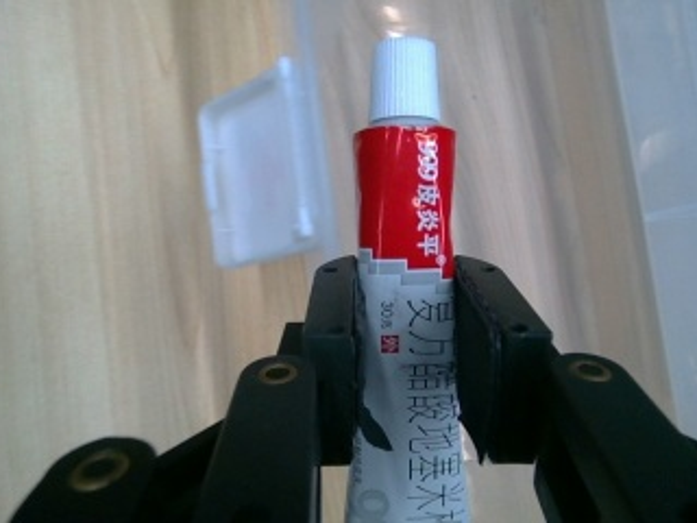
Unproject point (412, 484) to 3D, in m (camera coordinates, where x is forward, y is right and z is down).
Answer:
(0.091, 0.013, 0.044)

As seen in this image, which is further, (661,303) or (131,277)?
(661,303)

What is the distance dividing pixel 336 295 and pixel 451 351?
0.086 feet

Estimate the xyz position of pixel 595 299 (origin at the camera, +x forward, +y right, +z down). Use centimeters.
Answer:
(28.5, 15.2, 2.4)

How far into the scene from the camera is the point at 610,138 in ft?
0.98

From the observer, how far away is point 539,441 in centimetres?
7.5

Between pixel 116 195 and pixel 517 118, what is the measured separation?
23.0 cm

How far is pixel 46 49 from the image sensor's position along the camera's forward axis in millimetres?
238

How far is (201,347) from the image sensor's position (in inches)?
9.37

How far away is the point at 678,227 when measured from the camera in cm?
30.3

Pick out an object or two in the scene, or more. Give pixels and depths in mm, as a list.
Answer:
- tube (406, 219): 94 mm

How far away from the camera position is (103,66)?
0.24 meters

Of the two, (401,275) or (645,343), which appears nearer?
(401,275)

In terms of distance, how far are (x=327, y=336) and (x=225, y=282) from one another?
0.586 ft

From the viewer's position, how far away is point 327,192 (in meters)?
0.26

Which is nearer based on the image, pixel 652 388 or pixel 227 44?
pixel 227 44

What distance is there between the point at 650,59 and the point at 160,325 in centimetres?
34.9

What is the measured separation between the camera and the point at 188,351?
9.31 inches
